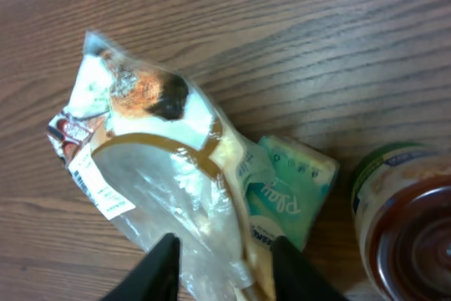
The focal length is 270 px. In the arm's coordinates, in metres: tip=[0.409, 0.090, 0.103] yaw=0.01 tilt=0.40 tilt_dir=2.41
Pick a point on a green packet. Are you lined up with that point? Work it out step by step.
Green packet: at (284, 201)
Spot straight below the gripper: (272, 185)
Error right in the picture ≈ 0.009 m
Error up in the picture ≈ -0.009 m
Picture right, in the arm's axes = (cos(yaw), sin(yaw)) = (cos(0.01), sin(0.01)) = (1.000, 0.010)
Picture up, in the arm's axes = (-sin(yaw), cos(yaw)) = (-0.010, 1.000)
Move = error right * picture right + error up * picture up = 0.009 * (1.000, 0.010) + (-0.009) * (-0.010, 1.000) = (0.009, -0.009) m
Goal = tip + move = (0.409, 0.090) + (0.009, -0.009) = (0.418, 0.081) m
Distance to move = sqrt(0.009^2 + (-0.009)^2) = 0.013 m
Lined up (within 0.02 m)? 0.013 < 0.02, so yes
